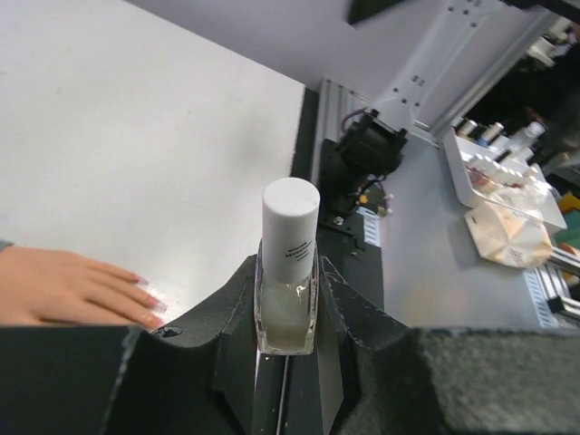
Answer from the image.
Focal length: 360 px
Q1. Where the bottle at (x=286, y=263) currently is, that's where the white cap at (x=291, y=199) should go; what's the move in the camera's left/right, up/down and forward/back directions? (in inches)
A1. 0.1 in to the left, then 0.7 in down, then 0.4 in forward.

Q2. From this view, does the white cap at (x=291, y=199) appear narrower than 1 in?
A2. Yep.

